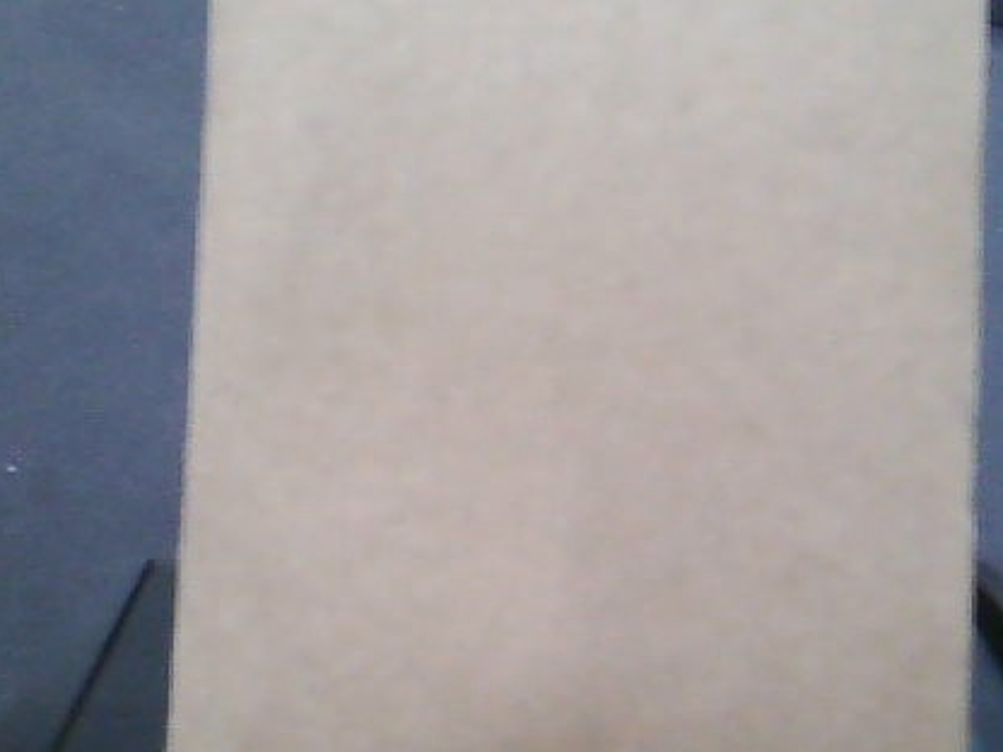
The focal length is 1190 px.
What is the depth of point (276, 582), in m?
0.081
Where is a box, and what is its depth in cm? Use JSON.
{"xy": [577, 251], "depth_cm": 8.1}
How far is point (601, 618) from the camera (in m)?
0.081
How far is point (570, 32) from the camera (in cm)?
8.2
